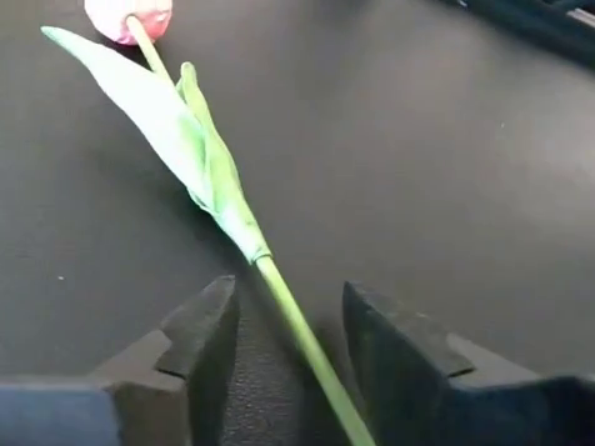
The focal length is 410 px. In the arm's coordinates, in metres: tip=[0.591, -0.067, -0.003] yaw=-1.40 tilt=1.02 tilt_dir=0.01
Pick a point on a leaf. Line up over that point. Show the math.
Leaf: at (168, 119)
Going straight down, the gripper lands at: (295, 298)
Error right in the picture ≈ -0.041 m
Error up in the picture ≈ 0.040 m
Picture right, in the arm's axes = (cos(yaw), sin(yaw)) = (cos(-1.40), sin(-1.40)) = (0.170, -0.985)
Picture up, in the arm's axes = (-sin(yaw), cos(yaw)) = (0.985, 0.170)
Move = error right × picture right + error up × picture up = -0.041 × (0.170, -0.985) + 0.040 × (0.985, 0.170) = (0.032, 0.047) m
New position = tip + move = (0.591, -0.067) + (0.032, 0.047) = (0.623, -0.020) m
Length of the move = √(0.032² + 0.047²) = 0.057 m
Lined up before moving (within 0.02 m)? 0.057 ≥ 0.02, so no
